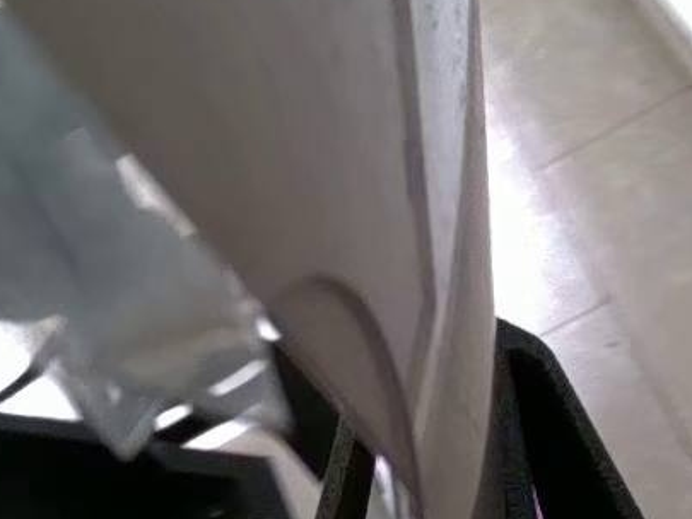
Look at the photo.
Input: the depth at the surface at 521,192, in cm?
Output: Approximately 179.7 centimetres.
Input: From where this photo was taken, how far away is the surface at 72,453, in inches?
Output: 11.3 inches from the camera.
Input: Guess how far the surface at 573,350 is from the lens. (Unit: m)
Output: 1.601 metres, roughly.
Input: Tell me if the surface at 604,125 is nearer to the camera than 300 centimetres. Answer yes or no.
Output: Yes.
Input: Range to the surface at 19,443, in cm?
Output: 27.9 centimetres.
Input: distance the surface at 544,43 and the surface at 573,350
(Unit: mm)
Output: Looks like 616 millimetres.
